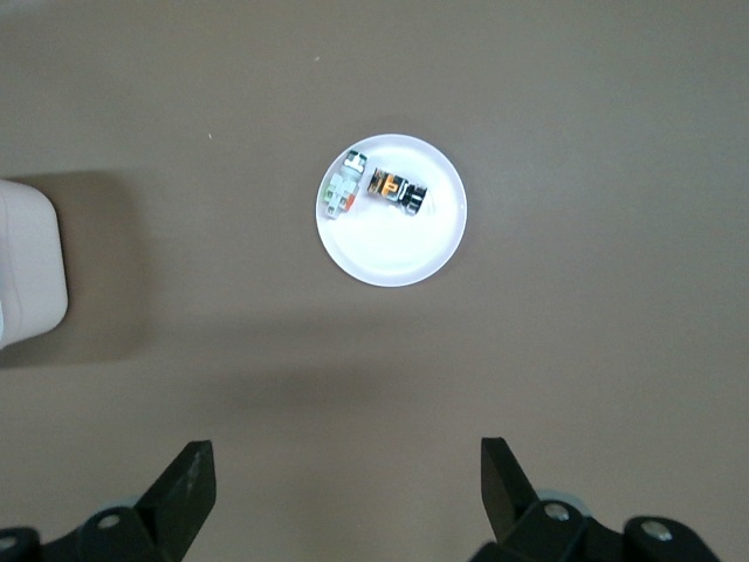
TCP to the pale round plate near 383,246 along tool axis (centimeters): 41.5
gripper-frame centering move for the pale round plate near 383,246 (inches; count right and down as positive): [0.9, -2.3]
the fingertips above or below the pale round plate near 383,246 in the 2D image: below
